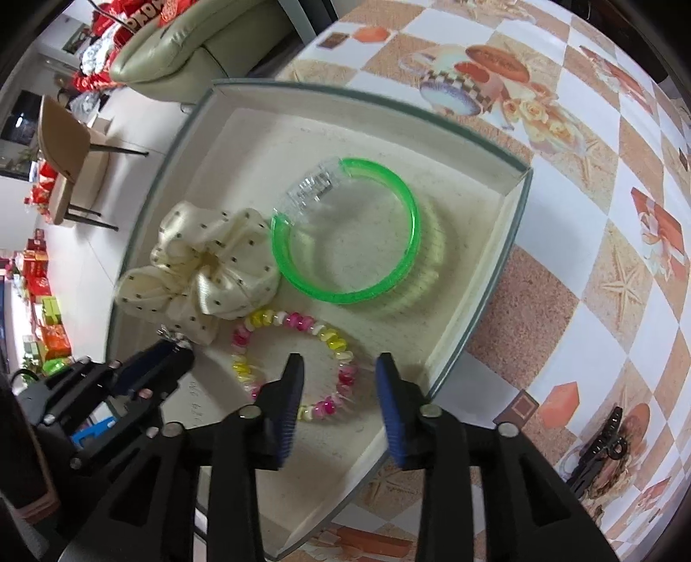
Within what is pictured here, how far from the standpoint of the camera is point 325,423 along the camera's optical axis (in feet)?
0.47

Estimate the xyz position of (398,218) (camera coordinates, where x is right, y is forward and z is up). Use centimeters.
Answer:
(3.1, 13.3, 4.0)

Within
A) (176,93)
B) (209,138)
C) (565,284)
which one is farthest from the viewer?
(176,93)

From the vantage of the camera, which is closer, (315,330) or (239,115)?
(315,330)

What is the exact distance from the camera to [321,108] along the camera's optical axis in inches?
5.18

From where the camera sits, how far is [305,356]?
0.472ft

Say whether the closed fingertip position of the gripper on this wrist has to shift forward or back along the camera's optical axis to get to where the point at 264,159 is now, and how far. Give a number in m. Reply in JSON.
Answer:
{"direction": "forward", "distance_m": 0.026}

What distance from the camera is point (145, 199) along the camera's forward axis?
0.475 feet

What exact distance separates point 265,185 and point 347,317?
9.7cm

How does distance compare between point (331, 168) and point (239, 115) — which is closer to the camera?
point (331, 168)

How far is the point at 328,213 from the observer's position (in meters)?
0.14

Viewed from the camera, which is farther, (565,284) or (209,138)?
(209,138)

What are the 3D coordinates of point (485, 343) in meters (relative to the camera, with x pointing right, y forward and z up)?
(0.077, 0.124, -0.026)

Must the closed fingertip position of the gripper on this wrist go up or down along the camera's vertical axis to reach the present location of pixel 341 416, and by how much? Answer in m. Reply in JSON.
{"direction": "down", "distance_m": 0.032}

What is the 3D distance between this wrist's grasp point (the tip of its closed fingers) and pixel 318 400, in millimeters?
29

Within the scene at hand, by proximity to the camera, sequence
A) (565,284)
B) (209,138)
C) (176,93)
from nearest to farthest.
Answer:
(565,284), (209,138), (176,93)

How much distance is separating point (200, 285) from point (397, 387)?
0.11 meters

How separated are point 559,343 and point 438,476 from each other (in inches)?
4.69

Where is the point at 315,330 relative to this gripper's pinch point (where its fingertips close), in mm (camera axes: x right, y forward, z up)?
(-13, 6, 18)

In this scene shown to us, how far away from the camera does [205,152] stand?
0.17 m

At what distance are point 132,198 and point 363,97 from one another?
1.51 meters

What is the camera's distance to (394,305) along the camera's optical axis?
134mm

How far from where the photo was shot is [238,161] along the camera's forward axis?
16.1 centimetres

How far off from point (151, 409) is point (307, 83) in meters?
0.20

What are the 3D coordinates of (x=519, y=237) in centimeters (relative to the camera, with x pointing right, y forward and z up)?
(9.9, 11.9, 3.2)

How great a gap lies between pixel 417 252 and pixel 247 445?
4.50 inches

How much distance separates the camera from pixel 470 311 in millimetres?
102
